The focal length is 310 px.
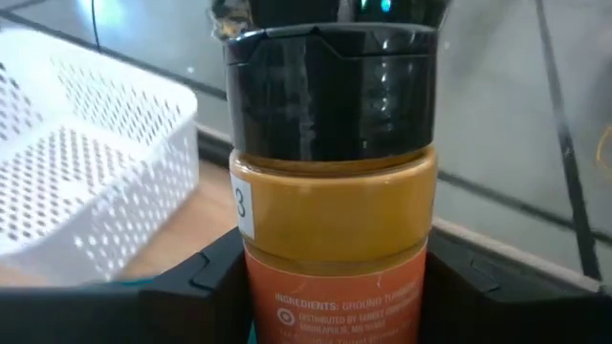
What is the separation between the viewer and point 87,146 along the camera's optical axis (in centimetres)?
28.7

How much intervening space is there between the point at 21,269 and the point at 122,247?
0.193 feet

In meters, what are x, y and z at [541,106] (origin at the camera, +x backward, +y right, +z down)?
(-2.026, 1.571, -0.446)

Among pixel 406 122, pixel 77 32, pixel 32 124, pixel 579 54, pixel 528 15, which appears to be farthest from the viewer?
pixel 528 15

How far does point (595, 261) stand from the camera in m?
1.29

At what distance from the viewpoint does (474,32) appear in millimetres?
2670

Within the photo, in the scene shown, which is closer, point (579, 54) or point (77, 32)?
point (77, 32)

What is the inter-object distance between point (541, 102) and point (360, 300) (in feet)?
8.52

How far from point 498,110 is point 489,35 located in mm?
1121

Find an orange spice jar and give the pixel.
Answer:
(335, 248)

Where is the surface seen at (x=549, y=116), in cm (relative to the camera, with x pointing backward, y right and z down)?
(-196.9, 157.6, -37.2)

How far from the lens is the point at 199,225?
0.816 feet

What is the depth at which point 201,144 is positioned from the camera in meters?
0.29

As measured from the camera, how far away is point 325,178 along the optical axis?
0.06 meters

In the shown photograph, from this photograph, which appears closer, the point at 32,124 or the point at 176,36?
the point at 32,124

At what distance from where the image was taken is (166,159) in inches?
7.98

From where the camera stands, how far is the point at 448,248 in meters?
0.08

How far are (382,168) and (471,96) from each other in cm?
230.7
